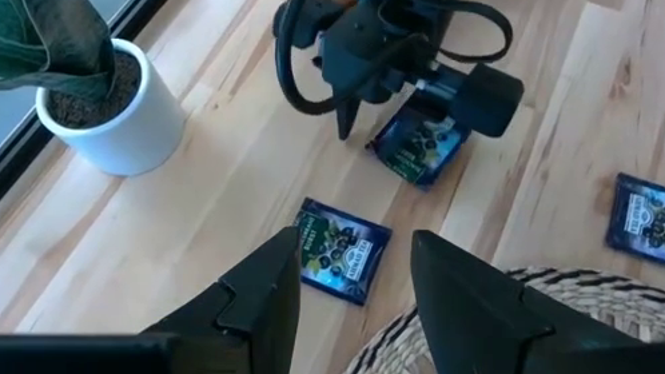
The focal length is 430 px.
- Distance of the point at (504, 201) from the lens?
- 352 mm
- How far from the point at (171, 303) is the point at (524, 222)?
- 285 mm
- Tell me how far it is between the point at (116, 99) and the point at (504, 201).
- 320 mm
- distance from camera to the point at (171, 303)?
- 338 mm
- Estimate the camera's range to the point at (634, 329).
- 304 mm
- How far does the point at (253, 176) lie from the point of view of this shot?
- 377 mm
